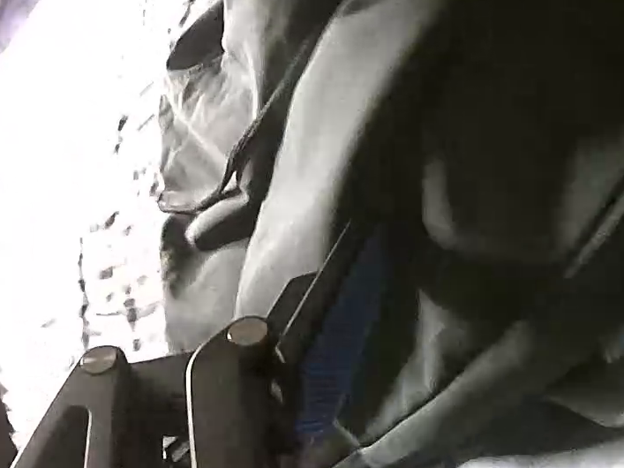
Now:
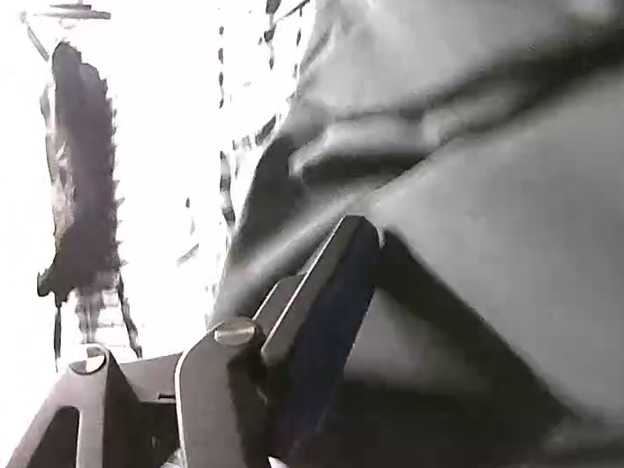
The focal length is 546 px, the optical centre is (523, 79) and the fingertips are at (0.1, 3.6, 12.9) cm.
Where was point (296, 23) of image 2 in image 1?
[137, 140]
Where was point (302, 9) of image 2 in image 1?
[141, 129]
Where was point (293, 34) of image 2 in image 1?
[135, 147]
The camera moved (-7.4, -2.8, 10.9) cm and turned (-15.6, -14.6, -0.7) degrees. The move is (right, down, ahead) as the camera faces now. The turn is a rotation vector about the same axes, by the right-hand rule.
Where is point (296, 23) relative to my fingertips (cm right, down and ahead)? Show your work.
In image 1: (137, 140)
Lens distortion: too large to triangulate
Depth ≈ 33.5 cm
Right of the camera ≈ -14.9 cm
Down from the camera ≈ -3.7 cm
From the fingertips = (right, down, depth) − fingertips = (-14.9, -3.7, 33.5) − (0.1, 3.6, 12.9) = (-15.0, -7.3, 20.6) cm
Is that point where the fingertips would close? no
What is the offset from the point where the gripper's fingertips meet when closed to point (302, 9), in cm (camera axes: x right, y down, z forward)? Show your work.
In image 1: (141, 129)
Lens distortion: too large to triangulate
Depth ≈ 33.5 cm
Right of the camera ≈ -14.5 cm
Down from the camera ≈ -4.6 cm
From the fingertips = (right, down, depth) − fingertips = (-14.5, -4.6, 33.5) − (0.1, 3.6, 12.9) = (-14.6, -8.2, 20.6) cm
Is that point where the fingertips would close? no
